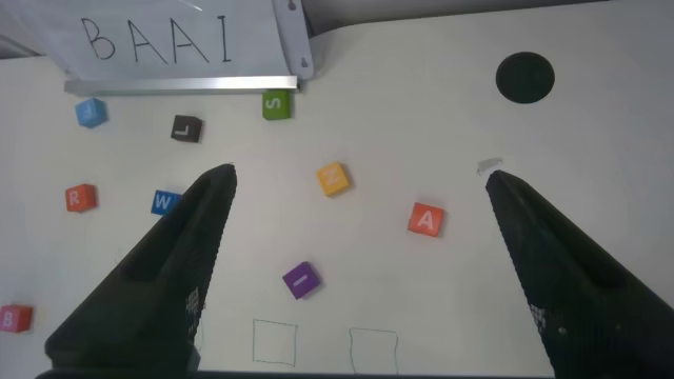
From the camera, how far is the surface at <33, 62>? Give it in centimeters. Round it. around 50 cm
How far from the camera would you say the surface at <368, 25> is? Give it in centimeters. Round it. around 41 cm
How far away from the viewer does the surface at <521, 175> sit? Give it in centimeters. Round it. around 36 cm
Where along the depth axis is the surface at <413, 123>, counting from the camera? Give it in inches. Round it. around 15 in
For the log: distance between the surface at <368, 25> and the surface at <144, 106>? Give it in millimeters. around 309 mm
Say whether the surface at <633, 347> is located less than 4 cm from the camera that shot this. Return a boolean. false
